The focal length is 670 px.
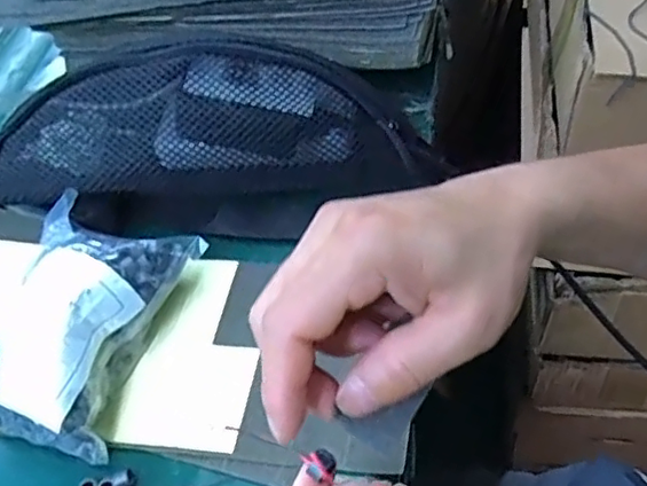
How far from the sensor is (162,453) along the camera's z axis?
375mm

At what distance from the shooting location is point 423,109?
497 millimetres

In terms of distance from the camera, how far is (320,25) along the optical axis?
48.3 cm

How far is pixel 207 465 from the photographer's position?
1.198 ft

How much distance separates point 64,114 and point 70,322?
14.8 centimetres

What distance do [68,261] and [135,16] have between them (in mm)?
201

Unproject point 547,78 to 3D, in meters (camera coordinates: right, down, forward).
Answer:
(0.216, -0.159, 0.628)

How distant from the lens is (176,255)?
1.354 ft

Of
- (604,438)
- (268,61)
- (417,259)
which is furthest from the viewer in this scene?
(604,438)

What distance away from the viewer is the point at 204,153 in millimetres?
445

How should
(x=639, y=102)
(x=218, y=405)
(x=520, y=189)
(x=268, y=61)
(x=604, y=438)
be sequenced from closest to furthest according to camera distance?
1. (x=520, y=189)
2. (x=218, y=405)
3. (x=268, y=61)
4. (x=639, y=102)
5. (x=604, y=438)

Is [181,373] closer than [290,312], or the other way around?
[290,312]

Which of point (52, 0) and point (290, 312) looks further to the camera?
point (52, 0)

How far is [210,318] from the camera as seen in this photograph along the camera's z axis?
16.43 inches

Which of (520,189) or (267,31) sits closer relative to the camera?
(520,189)

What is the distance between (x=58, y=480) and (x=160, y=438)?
0.055m

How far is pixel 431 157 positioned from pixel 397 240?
9.32 inches

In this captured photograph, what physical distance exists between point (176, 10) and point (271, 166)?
0.464ft

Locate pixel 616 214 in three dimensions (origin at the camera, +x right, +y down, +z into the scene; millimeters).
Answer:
(125, -12, 276)

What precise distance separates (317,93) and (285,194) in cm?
7.0

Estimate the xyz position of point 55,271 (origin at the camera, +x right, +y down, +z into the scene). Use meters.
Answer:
(-0.146, 0.015, 0.390)

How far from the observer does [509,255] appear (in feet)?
0.780

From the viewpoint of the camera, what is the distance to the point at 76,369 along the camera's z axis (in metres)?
0.367
